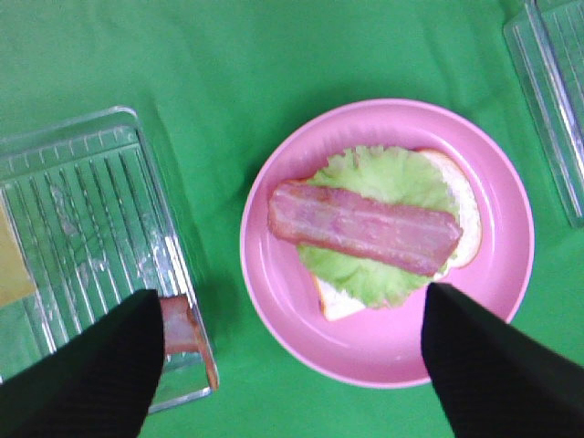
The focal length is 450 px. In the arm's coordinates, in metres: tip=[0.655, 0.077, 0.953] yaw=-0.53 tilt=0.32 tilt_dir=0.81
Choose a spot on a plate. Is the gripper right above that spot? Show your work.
Plate: at (368, 349)
Spot straight below the gripper: (263, 228)
Error right in the picture ~ 0.081 m
Error up in the picture ~ -0.092 m
Picture right, in the arm's axes = (cos(yaw), sin(yaw)) = (cos(-0.53), sin(-0.53)) = (0.863, -0.506)
Picture up, in the arm's axes = (-sin(yaw), cos(yaw)) = (0.506, 0.863)
Move = error right * picture right + error up * picture up = 0.081 * (0.863, -0.506) + (-0.092) * (0.506, 0.863) = (0.023, -0.120) m
New position = tip + move = (0.655, 0.077) + (0.023, -0.120) = (0.678, -0.043) m
Distance to move = sqrt(0.023**2 + (-0.120)**2) = 0.122 m
Lined up (within 0.02 m)? 0.122 >= 0.02, so no
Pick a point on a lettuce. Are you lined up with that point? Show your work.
Lettuce: at (394, 175)
Spot straight below the gripper: (263, 228)
Error right in the picture ~ 0.092 m
Error up in the picture ~ 0.039 m
Picture right, in the arm's axes = (cos(yaw), sin(yaw)) = (cos(-0.53), sin(-0.53)) = (0.863, -0.506)
Picture up, in the arm's axes = (-sin(yaw), cos(yaw)) = (0.506, 0.863)
Move = error right * picture right + error up * picture up = 0.092 * (0.863, -0.506) + 0.039 * (0.506, 0.863) = (0.099, -0.013) m
New position = tip + move = (0.655, 0.077) + (0.099, -0.013) = (0.754, 0.064) m
Distance to move = sqrt(0.099**2 + (-0.013)**2) = 0.100 m
Lined up (within 0.02 m)? 0.100 >= 0.02, so no
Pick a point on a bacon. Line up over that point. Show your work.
Bacon: at (414, 239)
Spot straight below the gripper: (263, 228)
Error right in the picture ~ 0.106 m
Error up in the picture ~ -0.006 m
Picture right, in the arm's axes = (cos(yaw), sin(yaw)) = (cos(-0.53), sin(-0.53)) = (0.863, -0.506)
Picture up, in the arm's axes = (-sin(yaw), cos(yaw)) = (0.506, 0.863)
Move = error right * picture right + error up * picture up = 0.106 * (0.863, -0.506) + (-0.006) * (0.506, 0.863) = (0.088, -0.059) m
New position = tip + move = (0.655, 0.077) + (0.088, -0.059) = (0.743, 0.018) m
Distance to move = sqrt(0.088**2 + (-0.059)**2) = 0.106 m
Lined up before the move (within 0.02 m)? 0.106 >= 0.02, so no
